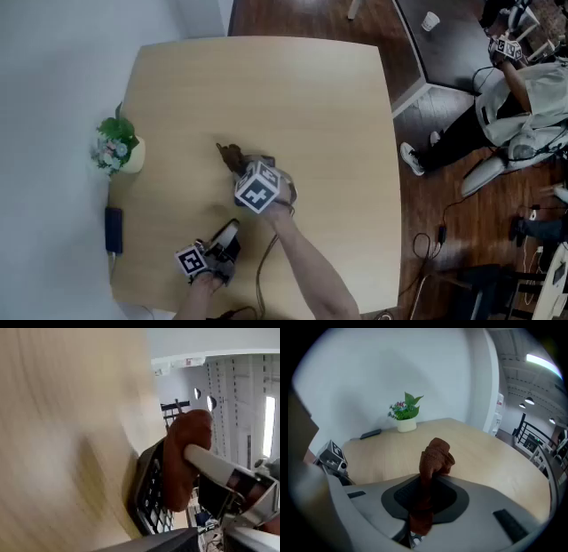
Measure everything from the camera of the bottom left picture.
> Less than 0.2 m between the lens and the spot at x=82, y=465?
Yes
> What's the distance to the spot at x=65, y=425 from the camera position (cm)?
10.7 cm
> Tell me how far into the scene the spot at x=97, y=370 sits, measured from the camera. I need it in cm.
16.3 cm
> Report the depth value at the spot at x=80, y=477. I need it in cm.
10.9 cm
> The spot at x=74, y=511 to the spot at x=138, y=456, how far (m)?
0.170 m
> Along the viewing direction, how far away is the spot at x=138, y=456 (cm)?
25.8 cm
